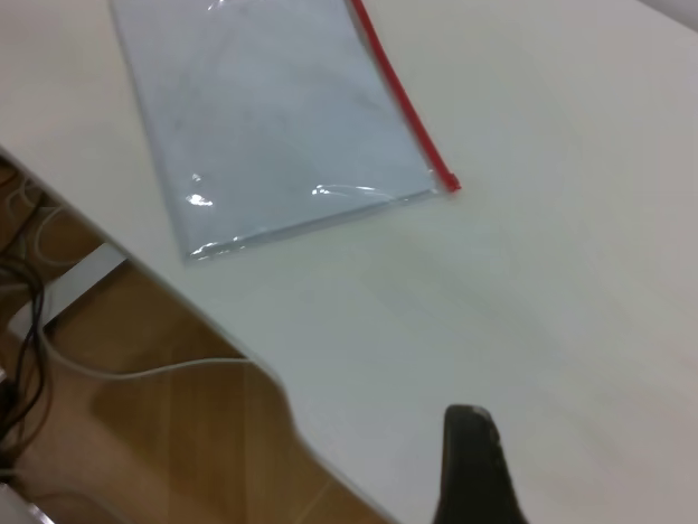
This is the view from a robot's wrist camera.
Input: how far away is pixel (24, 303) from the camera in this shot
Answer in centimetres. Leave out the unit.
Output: 138.2
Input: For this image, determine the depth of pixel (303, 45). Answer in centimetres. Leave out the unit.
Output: 66.8
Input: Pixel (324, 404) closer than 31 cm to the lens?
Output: Nope
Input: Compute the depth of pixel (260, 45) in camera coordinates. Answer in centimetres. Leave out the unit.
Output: 66.3
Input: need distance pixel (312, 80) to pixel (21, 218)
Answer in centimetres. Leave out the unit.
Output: 108.1
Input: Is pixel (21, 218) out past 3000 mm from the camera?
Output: Nope
